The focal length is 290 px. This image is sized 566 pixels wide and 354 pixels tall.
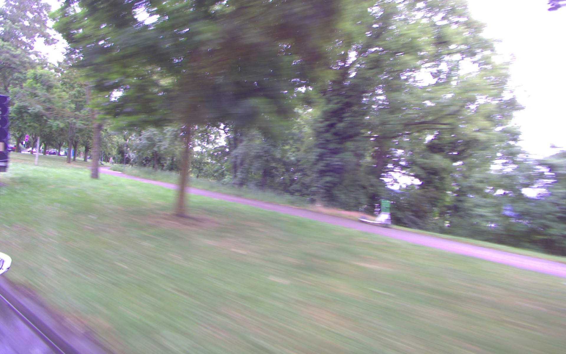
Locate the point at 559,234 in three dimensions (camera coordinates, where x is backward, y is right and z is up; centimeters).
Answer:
(-1176, 1114, -191)

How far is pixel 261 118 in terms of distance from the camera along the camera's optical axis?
506cm

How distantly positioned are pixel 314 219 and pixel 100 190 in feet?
26.0

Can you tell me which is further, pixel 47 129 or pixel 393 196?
pixel 47 129

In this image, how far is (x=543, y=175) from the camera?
43.5 feet

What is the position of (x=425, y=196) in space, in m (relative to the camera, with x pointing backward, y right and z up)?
(-17.67, 8.57, -0.66)

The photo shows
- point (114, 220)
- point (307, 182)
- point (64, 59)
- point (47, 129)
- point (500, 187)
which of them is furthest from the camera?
point (307, 182)

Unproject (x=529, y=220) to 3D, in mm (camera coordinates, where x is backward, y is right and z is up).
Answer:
(-12811, 10776, -1513)

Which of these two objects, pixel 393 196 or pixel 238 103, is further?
pixel 393 196

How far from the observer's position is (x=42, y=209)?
6607 mm

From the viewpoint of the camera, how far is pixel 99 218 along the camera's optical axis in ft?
20.4

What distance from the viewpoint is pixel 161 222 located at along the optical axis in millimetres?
6346

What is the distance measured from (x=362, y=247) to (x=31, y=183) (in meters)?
11.7

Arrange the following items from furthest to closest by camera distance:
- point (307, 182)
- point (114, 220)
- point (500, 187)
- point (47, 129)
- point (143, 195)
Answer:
point (307, 182) → point (47, 129) → point (500, 187) → point (143, 195) → point (114, 220)

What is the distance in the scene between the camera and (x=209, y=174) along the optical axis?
152ft

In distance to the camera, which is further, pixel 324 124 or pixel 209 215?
pixel 324 124

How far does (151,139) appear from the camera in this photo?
25.1 metres

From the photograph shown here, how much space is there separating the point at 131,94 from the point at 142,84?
60 cm

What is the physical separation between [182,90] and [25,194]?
6.67m

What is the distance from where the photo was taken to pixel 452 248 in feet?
29.2

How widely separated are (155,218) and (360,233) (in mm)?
5686

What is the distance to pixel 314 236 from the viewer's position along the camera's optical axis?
7278 millimetres

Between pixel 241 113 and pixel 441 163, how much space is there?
55.8 feet
